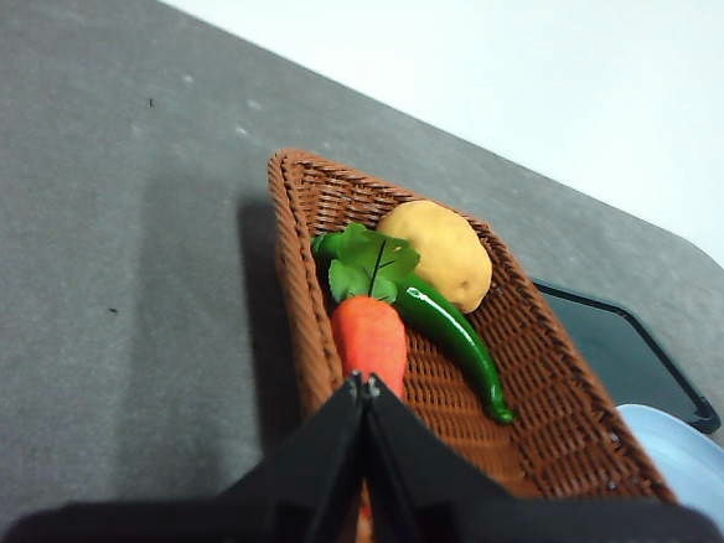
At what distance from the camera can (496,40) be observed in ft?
2.62

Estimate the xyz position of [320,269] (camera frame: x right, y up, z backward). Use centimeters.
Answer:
(-2.6, 0.1, -35.8)

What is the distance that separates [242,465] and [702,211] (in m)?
1.14

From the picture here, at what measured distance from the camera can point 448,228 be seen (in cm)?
37.2

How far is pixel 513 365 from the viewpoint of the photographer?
1.207 feet

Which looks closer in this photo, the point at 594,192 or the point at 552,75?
the point at 552,75

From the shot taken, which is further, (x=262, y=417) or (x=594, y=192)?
(x=594, y=192)

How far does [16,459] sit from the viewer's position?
20.4 centimetres

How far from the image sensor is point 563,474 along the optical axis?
31.3 cm

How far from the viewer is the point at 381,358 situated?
277mm

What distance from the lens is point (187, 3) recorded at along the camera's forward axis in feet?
2.25

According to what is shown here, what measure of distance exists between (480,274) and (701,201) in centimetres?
92.1

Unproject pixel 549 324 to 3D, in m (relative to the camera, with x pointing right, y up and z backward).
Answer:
(0.123, -0.035, -0.370)

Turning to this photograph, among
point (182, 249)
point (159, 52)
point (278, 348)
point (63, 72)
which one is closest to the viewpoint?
point (278, 348)

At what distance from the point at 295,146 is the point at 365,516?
41.3 cm

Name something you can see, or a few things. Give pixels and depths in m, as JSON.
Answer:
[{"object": "potato", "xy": [440, 252], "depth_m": 0.368}, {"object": "green pepper", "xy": [453, 334], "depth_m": 0.357}, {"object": "wicker basket", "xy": [553, 414], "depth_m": 0.335}, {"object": "carrot", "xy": [371, 336], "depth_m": 0.282}]

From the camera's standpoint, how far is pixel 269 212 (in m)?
0.42

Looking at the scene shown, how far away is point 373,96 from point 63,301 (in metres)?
0.63
